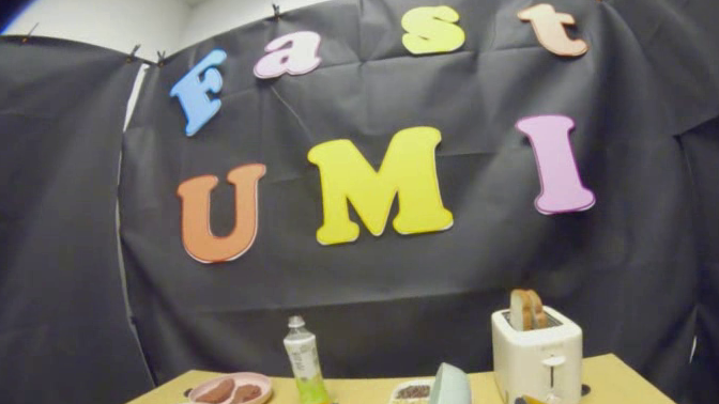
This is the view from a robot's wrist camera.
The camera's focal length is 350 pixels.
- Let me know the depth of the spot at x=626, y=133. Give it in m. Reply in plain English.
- The distance from the camera to the spot at x=626, y=133 is 0.749m.
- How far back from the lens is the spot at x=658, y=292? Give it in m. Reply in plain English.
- From where the picture was taken, the spot at x=658, y=292 is about 0.645m away.
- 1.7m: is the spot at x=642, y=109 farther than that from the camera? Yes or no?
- No
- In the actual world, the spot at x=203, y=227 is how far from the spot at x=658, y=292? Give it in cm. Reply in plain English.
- The segment joining the spot at x=203, y=227 and the spot at x=658, y=292 has a length of 133.3cm.
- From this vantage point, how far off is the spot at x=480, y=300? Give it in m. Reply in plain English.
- The camera is separated from the spot at x=480, y=300 by 0.774m.
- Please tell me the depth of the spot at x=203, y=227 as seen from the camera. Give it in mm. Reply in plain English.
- The estimated depth of the spot at x=203, y=227 from the camera is 967mm.
